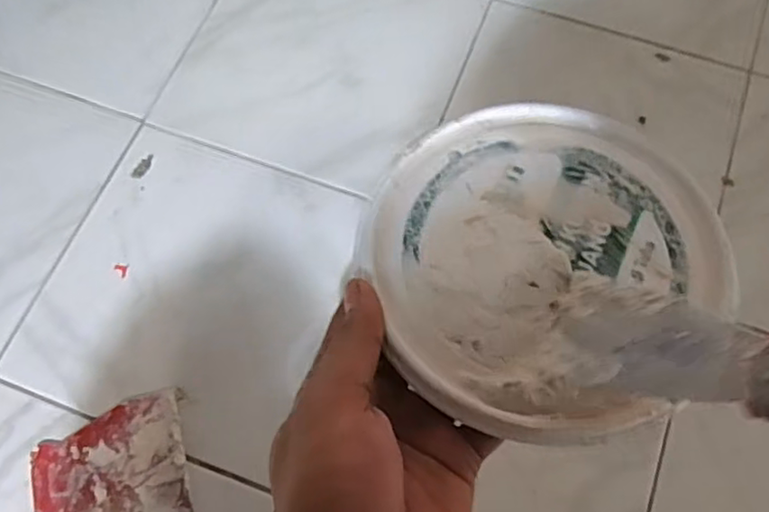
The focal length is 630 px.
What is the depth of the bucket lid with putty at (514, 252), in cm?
29.5
